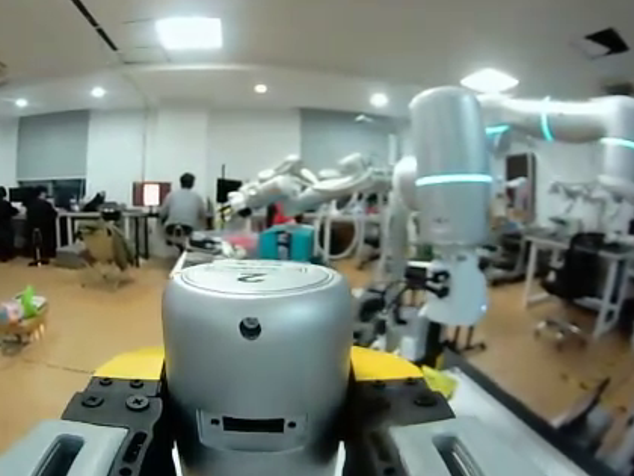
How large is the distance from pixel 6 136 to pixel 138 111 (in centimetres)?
256.3

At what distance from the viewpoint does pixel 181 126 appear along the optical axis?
4.222 metres

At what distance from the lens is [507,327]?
2.433 metres

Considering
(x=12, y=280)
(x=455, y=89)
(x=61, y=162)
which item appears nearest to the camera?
(x=455, y=89)

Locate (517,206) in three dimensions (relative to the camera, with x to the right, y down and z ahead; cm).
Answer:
(333.0, -43.6, 452.1)

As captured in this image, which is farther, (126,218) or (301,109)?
(301,109)

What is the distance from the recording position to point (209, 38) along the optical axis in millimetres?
2560

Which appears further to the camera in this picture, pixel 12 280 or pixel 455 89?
pixel 12 280

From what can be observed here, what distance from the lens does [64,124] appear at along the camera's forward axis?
366.1 centimetres

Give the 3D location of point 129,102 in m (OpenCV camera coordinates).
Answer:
(-2.775, -2.039, 3.884)

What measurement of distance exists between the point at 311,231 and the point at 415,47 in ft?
8.494

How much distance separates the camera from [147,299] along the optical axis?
2.785 m

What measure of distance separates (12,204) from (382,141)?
245.26 inches

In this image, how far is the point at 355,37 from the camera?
2713mm

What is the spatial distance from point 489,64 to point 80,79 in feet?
16.465

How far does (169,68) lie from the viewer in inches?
119.87

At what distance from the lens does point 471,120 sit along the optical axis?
1.086 feet
